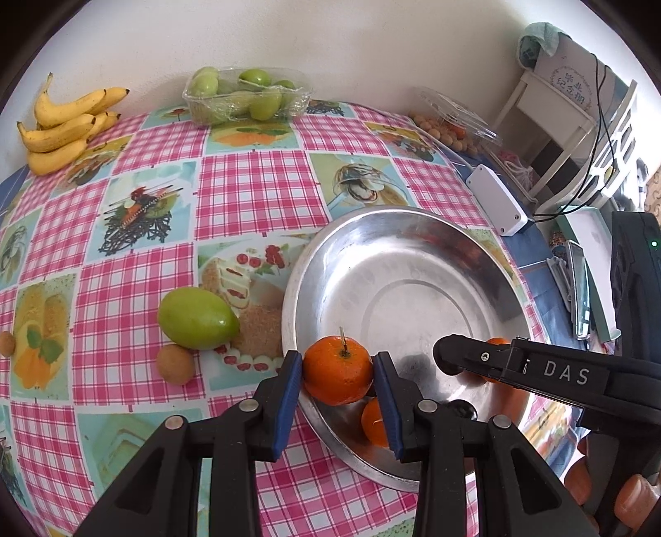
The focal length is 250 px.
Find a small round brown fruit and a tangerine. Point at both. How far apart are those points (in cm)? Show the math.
Small round brown fruit: pixel (175, 364), depth ~ 12.9 cm
Tangerine: pixel (338, 374), depth ~ 11.4 cm
Gap across the image ~ 9.9 cm
Depth gap = 12.9 - 11.4 = 1.5 cm
Distance = sqrt(gap across the image**2 + depth gap**2) = sqrt(9.9**2 + 1.5**2) = 10.0 cm
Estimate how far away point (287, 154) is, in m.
0.270
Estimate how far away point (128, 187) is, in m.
0.194
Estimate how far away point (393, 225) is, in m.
0.225
